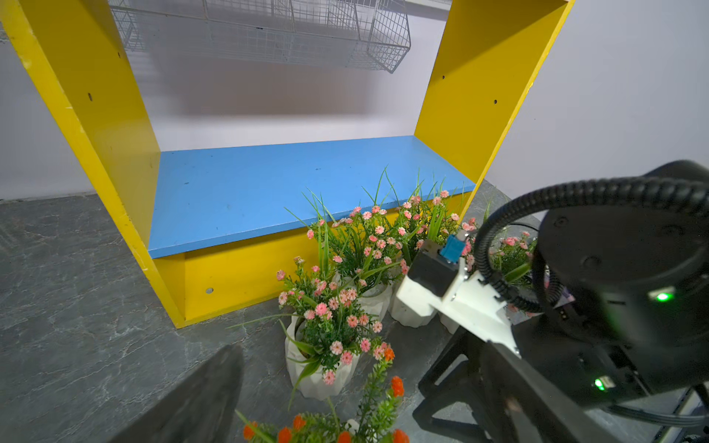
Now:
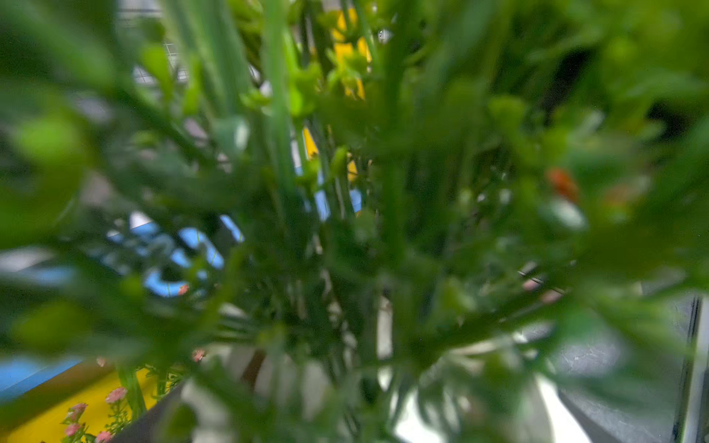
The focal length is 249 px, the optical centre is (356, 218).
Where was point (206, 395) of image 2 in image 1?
moved
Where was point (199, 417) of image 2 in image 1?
moved
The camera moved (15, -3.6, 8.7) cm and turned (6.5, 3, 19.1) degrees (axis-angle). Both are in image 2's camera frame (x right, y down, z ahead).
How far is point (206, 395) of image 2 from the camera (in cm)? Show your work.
Match in image 1: it moved, so can't triangulate
Depth by eye: about 7.3 cm
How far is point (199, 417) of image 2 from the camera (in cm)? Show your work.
Match in image 1: it moved, so can't triangulate
Depth by eye: about 7.2 cm
